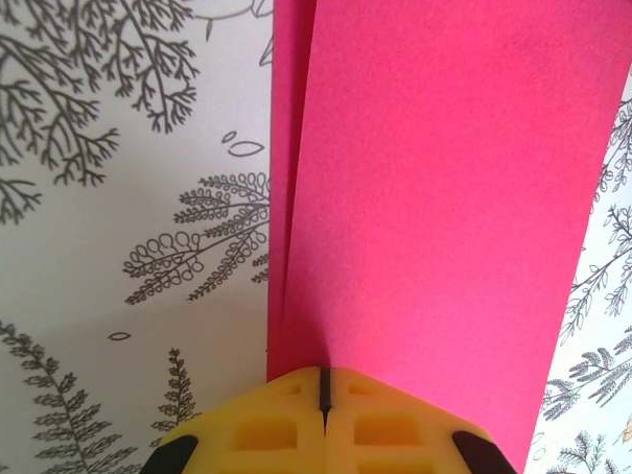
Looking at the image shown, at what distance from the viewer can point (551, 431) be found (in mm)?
154

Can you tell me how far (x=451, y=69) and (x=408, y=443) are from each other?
0.073 meters

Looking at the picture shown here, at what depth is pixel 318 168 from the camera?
0.078 metres

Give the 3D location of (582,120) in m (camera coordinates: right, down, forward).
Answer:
(0.071, -0.031, 0.107)

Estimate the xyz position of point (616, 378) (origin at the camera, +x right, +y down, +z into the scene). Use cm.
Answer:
(12.4, 5.8, 16.5)

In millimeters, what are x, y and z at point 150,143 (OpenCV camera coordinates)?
(-26, -15, 64)

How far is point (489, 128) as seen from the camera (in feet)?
0.305

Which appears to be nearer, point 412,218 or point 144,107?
point 144,107

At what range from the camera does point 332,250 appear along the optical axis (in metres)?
0.084

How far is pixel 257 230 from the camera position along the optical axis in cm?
7.7

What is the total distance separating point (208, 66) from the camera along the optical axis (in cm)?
6.5

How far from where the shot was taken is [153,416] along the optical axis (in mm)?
78

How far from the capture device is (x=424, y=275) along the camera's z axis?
0.320ft

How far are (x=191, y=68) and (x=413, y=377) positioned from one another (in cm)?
8.9

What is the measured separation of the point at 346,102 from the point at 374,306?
45 mm

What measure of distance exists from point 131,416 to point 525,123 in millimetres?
107

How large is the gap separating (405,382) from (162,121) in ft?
0.280

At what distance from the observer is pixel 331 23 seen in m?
0.071

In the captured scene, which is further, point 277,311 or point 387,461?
point 277,311
